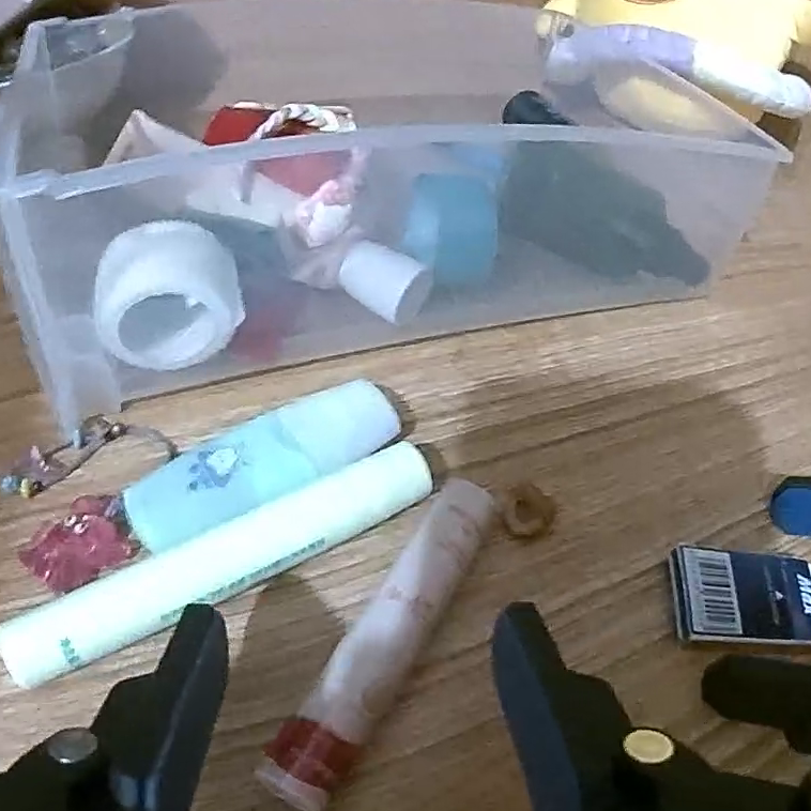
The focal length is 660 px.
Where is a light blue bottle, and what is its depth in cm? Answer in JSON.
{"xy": [268, 459], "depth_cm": 15.7}
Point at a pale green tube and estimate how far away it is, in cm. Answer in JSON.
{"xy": [214, 582], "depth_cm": 13.8}
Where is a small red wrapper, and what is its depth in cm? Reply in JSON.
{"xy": [75, 550], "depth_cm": 14.7}
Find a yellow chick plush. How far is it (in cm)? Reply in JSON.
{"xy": [695, 20], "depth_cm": 27.1}
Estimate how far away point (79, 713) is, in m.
0.12
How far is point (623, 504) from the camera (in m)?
0.17
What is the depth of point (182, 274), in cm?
15.1
